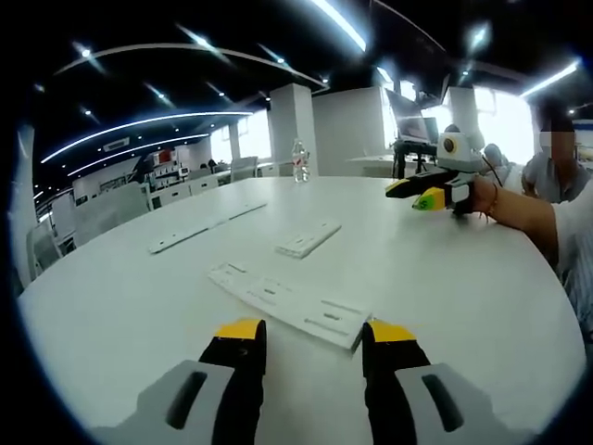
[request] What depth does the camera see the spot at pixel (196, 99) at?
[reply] The spot at pixel (196, 99) appears at a camera distance of 3.25 m.
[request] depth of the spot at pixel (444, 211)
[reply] From the look of it, the spot at pixel (444, 211) is 0.33 m from the camera.
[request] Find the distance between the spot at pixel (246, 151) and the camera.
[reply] From the viewpoint of this photo, the spot at pixel (246, 151) is 5.31 m away.
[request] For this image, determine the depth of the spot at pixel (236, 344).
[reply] Along the camera's viewing axis, the spot at pixel (236, 344) is 0.07 m out.
